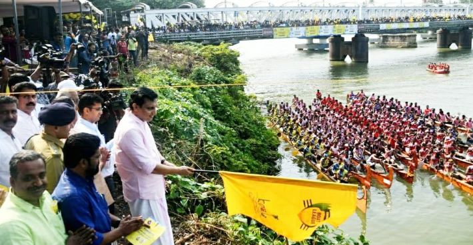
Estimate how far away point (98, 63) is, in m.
7.988
